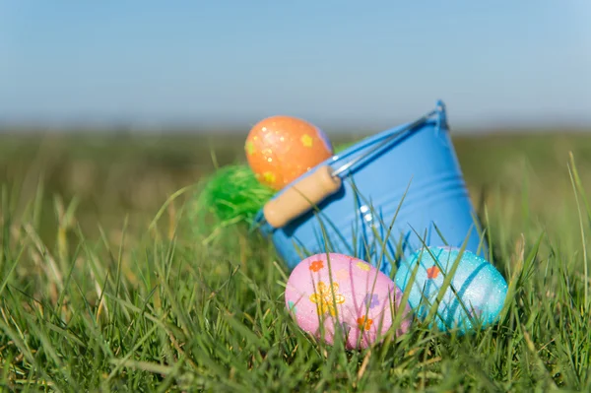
the bucket rim @ (349, 153) real-world length: 4.7 in
real length of the easter egg @ (344, 300): 2.2 in
closer: the easter egg @ (344, 300) or the bucket rim @ (349, 153): The easter egg
the wooden handle grip @ (301, 197) grasp width: 0.6 in
the orange easter egg @ (285, 150) breadth: 1.8 in
